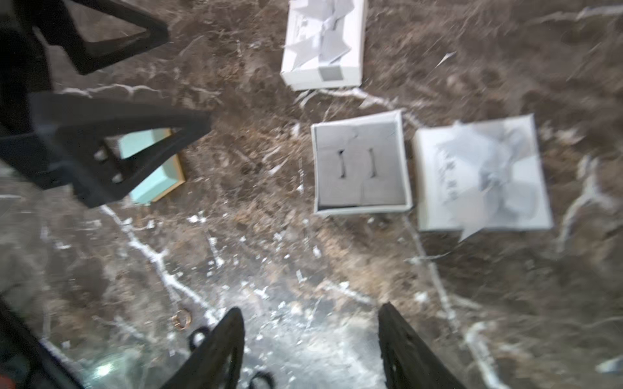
**Is the white lift-off lid box at (360, 158) narrow enough to fit in a gripper that opens to 0.09 metres? True or false?**
True

**To move the white lift-off lid box at (360, 158) onto the spot where the larger gift box at (323, 52) is, which way and how far in camera left/right, up/down and forward/back? Give it in m. No need to be exact.**
0.03 metres to the left / 0.09 metres up / 0.01 metres forward

